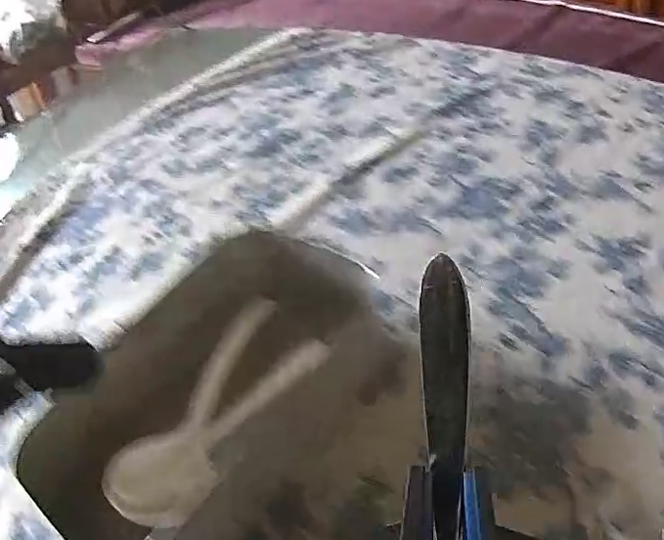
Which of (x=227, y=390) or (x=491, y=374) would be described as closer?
(x=491, y=374)

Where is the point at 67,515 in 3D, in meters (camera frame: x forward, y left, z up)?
(0.294, 0.153, -0.129)

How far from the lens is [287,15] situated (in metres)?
1.35

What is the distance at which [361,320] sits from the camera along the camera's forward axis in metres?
0.30

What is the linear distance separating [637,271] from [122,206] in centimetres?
45.4

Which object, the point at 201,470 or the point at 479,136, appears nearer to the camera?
the point at 201,470

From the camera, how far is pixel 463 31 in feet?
3.46

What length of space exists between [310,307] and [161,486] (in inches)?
5.82

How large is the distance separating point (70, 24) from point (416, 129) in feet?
5.09

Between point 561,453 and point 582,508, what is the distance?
0.03m

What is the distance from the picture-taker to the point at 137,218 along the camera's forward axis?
53.6cm

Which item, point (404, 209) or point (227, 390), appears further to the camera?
point (404, 209)

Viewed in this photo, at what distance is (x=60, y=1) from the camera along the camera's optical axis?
1576 mm

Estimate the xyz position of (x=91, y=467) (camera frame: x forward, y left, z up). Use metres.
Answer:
(0.328, 0.149, -0.111)

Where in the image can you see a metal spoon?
(446, 355)

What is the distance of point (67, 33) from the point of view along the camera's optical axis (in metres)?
1.70

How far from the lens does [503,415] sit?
300mm

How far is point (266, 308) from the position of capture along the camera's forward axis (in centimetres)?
39.6
